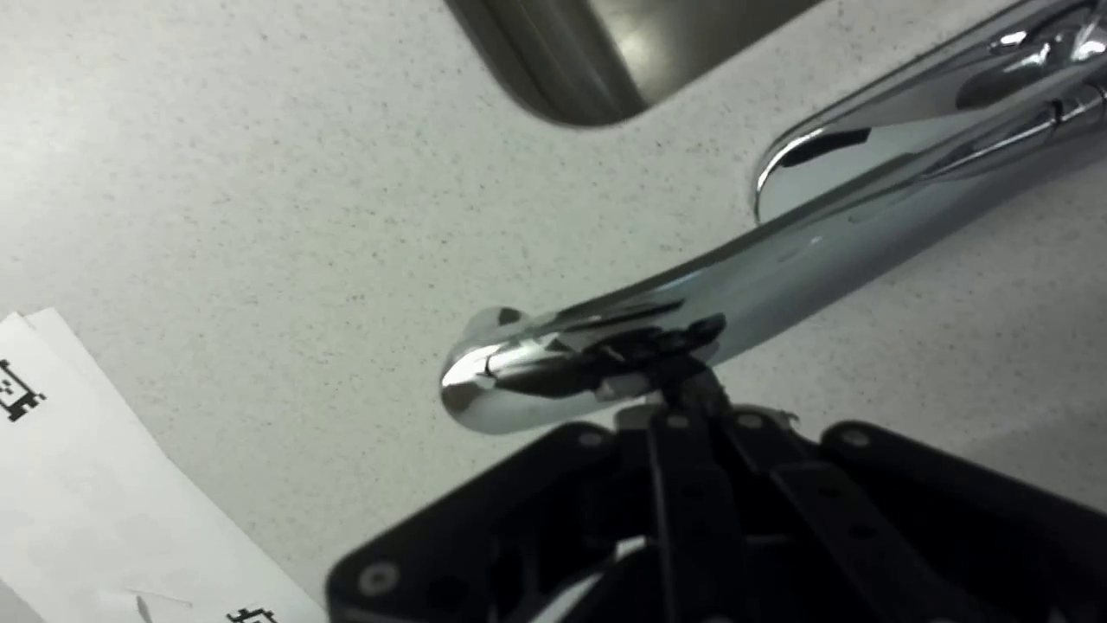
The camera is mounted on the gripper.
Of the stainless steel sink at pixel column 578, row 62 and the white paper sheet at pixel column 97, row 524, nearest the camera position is the stainless steel sink.
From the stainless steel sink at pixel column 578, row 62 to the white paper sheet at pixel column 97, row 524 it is 43.0 cm.
